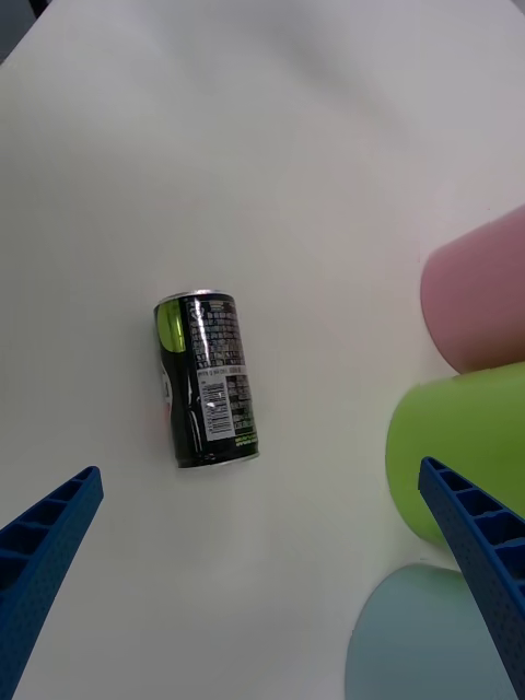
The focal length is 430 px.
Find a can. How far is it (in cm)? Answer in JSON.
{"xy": [207, 389], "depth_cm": 24.8}
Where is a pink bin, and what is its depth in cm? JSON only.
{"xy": [473, 300], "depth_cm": 37.4}
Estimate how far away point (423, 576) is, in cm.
32.4
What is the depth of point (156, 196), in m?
0.311
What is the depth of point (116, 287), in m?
0.285
